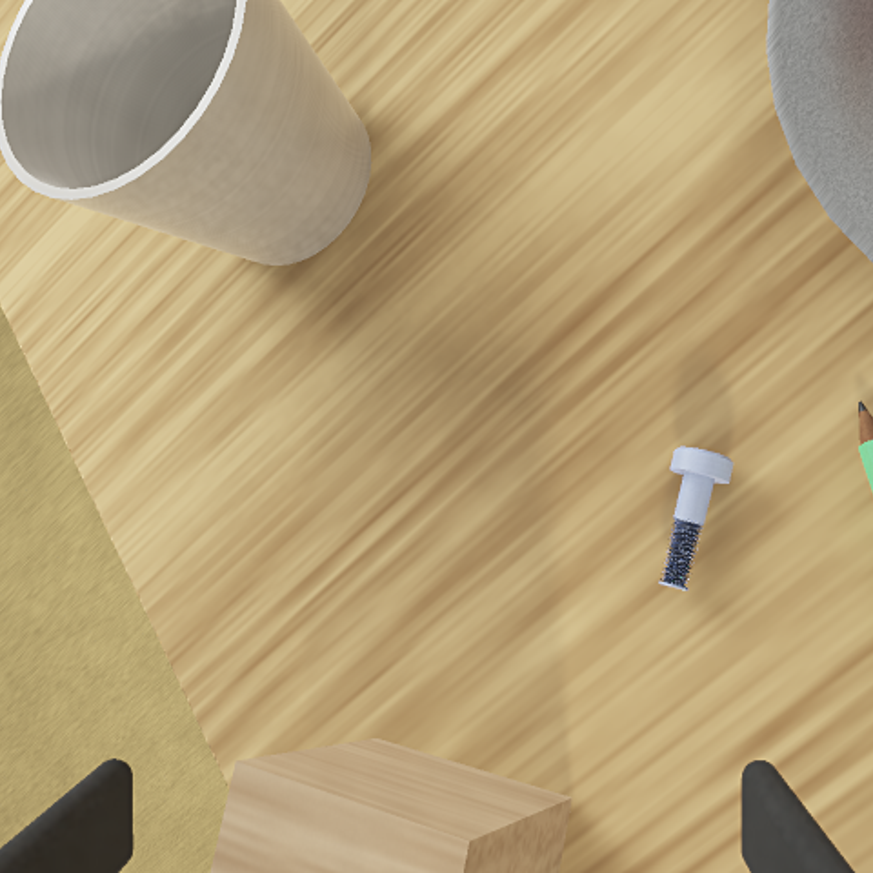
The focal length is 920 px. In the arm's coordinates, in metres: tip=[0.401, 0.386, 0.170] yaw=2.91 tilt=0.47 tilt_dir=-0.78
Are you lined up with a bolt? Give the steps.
Bolt: pixel (692, 506)
Spot straight below the gripper: (604, 756)
Error right in the picture: about 0.028 m
Error up in the picture: about 0.062 m
Picture right, in the arm's axes = (cos(yaw), sin(yaw)) = (cos(2.91), sin(2.91)) = (-0.973, 0.230)
Picture up, in the arm's axes = (-sin(yaw), cos(yaw)) = (-0.230, -0.973)
Move = error right * picture right + error up * picture up = 0.028 * (-0.973, 0.230) + 0.062 * (-0.230, -0.973) = (-0.042, -0.054) m
New position = tip + move = (0.401, 0.386) + (-0.042, -0.054) = (0.359, 0.332) m
Distance to move = sqrt((-0.042)^2 + (-0.054)^2) = 0.068 m
Lined up (within 0.02 m)? 0.068 >= 0.02, so no
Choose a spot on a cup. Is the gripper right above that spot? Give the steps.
Cup: pixel (135, 90)
Spot straight below the gripper: (604, 756)
Error right in the picture: about -0.141 m
Error up in the picture: about 0.203 m
Picture right, in the arm's axes = (cos(yaw), sin(yaw)) = (cos(2.91), sin(2.91)) = (-0.973, 0.230)
Picture up, in the arm's axes = (-sin(yaw), cos(yaw)) = (-0.230, -0.973)
Move = error right * picture right + error up * picture up = -0.141 * (-0.973, 0.230) + 0.203 * (-0.230, -0.973) = (0.091, -0.230) m
New position = tip + move = (0.401, 0.386) + (0.091, -0.230) = (0.492, 0.156) m
Distance to move = sqrt(0.091^2 + (-0.230)^2) = 0.247 m
Lined up (within 0.02 m)? 0.247 >= 0.02, so no
